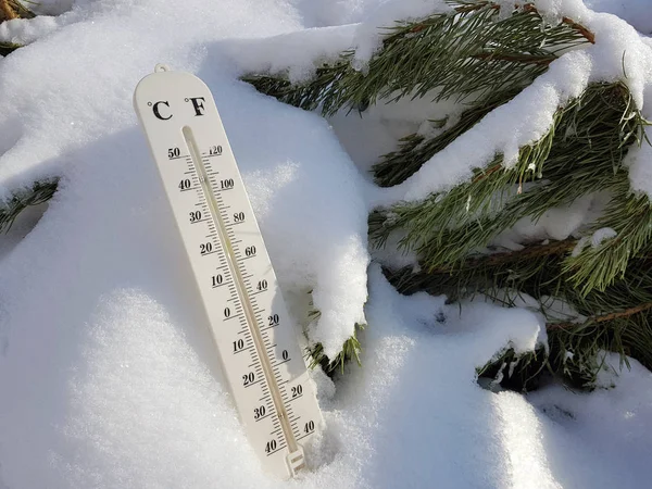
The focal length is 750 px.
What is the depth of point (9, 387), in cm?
32.2
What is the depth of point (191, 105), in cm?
35.2
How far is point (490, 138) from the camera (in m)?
0.34
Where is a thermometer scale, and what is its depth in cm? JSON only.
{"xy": [232, 267], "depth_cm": 34.5}
